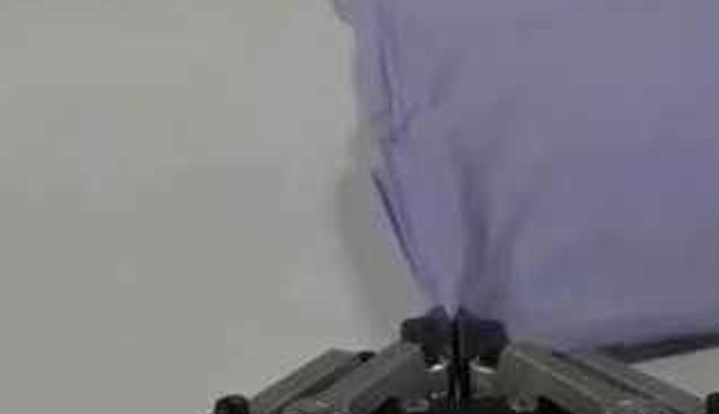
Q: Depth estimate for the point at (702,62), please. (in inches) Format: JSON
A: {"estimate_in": 14}
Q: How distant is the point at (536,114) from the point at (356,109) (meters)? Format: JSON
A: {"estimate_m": 0.09}
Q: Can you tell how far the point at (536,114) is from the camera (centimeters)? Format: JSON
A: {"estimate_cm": 34}
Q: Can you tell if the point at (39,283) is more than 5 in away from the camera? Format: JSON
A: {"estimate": true}
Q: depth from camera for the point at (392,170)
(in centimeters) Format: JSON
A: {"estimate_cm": 32}
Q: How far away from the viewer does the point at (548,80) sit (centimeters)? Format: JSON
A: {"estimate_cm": 36}
